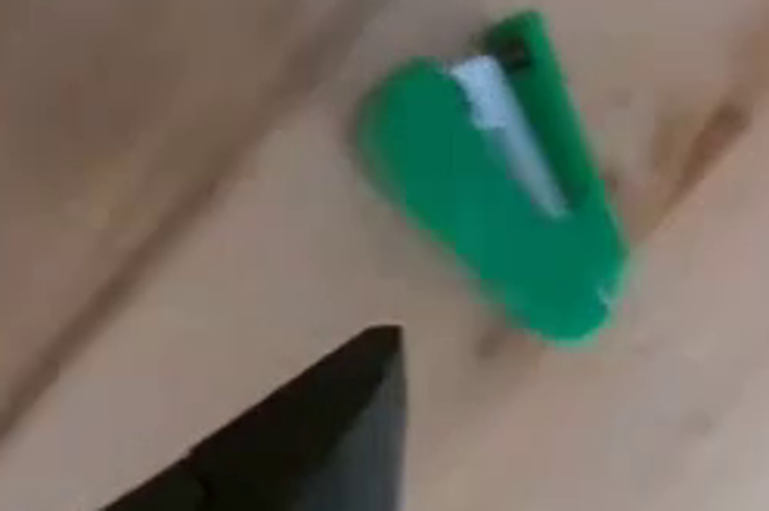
Give the depth of the small green stapler relative to the camera. Around 12.0 cm.
Any idea how wide the small green stapler is? Around 2.2 cm.
Please estimate the real-world length of the small green stapler, taking its longest visible dimension. Around 3.6 cm.
